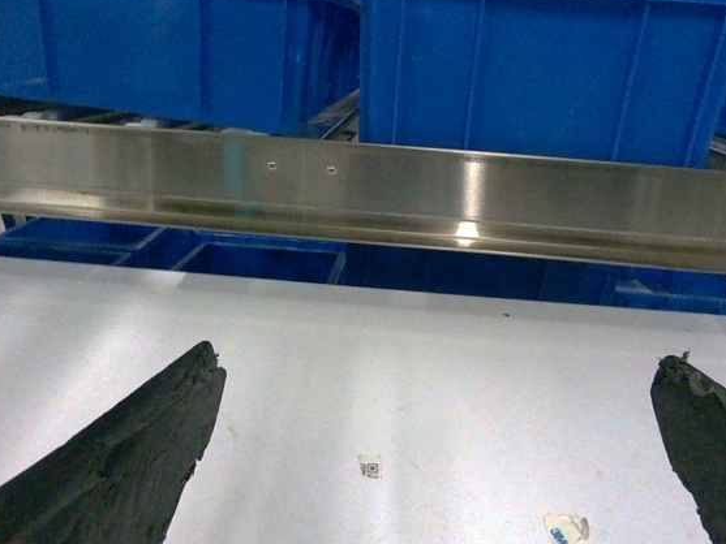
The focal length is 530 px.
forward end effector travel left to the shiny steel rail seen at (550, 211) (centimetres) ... 33
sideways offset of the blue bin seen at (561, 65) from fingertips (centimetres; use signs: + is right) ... +13
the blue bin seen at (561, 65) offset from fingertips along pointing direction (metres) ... 0.40
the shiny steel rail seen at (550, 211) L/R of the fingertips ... right
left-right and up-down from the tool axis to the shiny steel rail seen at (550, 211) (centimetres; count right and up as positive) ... [+12, -13]
